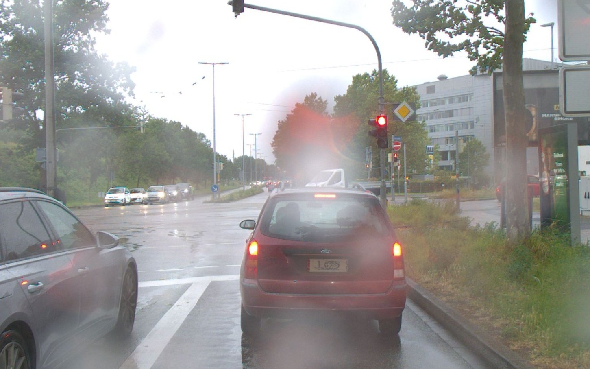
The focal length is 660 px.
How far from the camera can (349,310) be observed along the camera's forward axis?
19.7 ft

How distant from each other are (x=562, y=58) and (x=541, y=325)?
2.68m

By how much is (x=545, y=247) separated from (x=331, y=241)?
570cm

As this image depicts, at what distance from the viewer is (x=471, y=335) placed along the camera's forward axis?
6592mm

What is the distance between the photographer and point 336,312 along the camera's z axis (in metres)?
5.99

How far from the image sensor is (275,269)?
6077 mm

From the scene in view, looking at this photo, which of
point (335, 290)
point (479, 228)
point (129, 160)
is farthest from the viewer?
point (129, 160)

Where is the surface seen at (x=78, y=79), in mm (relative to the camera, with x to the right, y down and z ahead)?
(-22166, -10248, 67362)

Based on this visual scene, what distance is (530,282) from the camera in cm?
851

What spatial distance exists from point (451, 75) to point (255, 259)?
116 inches

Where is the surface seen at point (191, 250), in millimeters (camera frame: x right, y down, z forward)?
(-960, 588, 6115)

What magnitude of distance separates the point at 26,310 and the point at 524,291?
18.1 feet

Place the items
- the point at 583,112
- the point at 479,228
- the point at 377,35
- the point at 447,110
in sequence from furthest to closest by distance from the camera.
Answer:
the point at 377,35 → the point at 479,228 → the point at 447,110 → the point at 583,112

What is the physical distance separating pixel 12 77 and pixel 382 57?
49.6 metres

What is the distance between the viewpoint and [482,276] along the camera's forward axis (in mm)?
8538

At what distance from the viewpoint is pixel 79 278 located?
4.82 meters

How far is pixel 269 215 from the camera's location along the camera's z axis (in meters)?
6.16

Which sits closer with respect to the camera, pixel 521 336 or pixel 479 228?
pixel 521 336

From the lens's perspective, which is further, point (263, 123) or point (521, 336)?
point (521, 336)

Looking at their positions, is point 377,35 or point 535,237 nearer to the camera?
point 535,237

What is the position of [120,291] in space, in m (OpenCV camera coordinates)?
(-1.60, 0.94, 6.05)

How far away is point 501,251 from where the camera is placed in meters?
10.4

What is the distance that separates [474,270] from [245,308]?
4.10 metres
